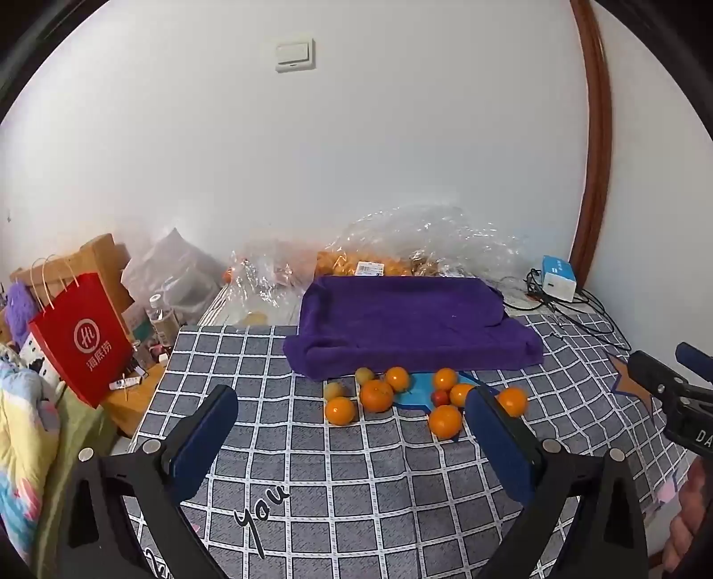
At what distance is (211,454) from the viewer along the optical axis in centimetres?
7.7

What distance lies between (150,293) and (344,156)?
549 millimetres

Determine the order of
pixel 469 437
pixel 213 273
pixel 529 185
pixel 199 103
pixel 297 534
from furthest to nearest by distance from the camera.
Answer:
1. pixel 213 273
2. pixel 529 185
3. pixel 199 103
4. pixel 469 437
5. pixel 297 534

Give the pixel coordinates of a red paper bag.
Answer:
(83, 339)

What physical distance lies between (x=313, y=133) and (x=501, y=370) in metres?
0.58

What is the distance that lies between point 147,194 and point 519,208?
39.65 inches

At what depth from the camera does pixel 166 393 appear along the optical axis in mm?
309

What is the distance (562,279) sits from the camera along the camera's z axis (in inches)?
19.67

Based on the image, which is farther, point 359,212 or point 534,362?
point 359,212

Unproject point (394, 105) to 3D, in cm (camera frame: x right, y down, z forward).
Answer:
(9.2, -43.8, 46.8)

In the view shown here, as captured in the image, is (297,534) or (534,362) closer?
(297,534)

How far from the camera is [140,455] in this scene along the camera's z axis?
5.5 cm

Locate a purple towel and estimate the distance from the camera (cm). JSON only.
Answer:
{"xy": [401, 325], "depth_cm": 44.4}

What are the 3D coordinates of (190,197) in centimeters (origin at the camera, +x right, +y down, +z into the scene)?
(-41.9, -28.9, 57.9)

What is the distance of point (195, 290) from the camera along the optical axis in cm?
59.6

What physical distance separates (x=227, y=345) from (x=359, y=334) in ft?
0.68

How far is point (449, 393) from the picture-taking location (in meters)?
0.32

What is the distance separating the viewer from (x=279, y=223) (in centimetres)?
62.5

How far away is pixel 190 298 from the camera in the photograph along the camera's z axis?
1.927 ft
